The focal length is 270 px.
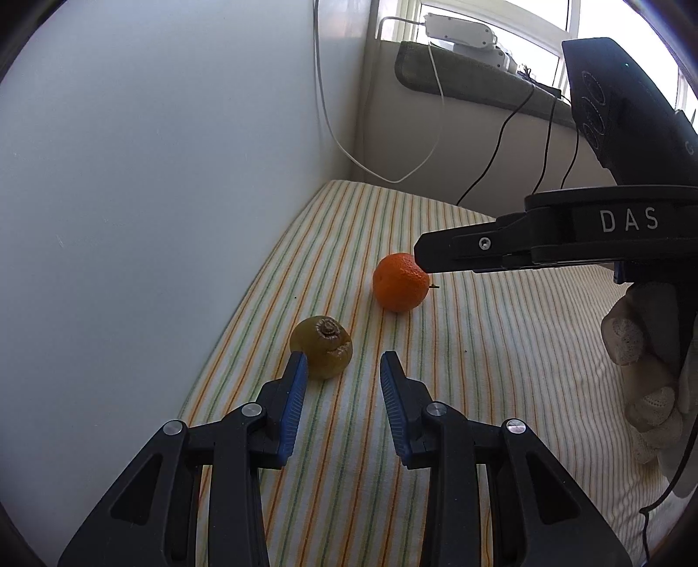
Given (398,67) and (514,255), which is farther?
(398,67)

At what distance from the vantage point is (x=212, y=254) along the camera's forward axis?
128 millimetres

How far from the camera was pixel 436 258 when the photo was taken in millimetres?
116

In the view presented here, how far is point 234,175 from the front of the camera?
12.6 cm

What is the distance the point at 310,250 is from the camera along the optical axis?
20.9cm

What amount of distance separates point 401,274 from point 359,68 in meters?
0.336

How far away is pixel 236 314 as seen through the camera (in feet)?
0.539

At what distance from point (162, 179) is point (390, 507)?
0.562 feet

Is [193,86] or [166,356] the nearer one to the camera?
[193,86]

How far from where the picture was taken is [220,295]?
0.146 meters

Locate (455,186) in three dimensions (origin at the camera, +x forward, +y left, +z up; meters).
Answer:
(0.394, -0.184, 0.170)

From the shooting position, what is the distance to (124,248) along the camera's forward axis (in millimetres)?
69

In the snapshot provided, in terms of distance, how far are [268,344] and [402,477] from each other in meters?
0.106

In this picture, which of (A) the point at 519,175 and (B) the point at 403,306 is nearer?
(B) the point at 403,306

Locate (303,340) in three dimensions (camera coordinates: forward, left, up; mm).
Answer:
(130, 20, -25)

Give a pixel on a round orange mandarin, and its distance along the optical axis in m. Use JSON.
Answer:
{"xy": [400, 282], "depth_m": 0.158}

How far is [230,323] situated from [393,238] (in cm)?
15.1

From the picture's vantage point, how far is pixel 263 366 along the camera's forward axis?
14.3 centimetres
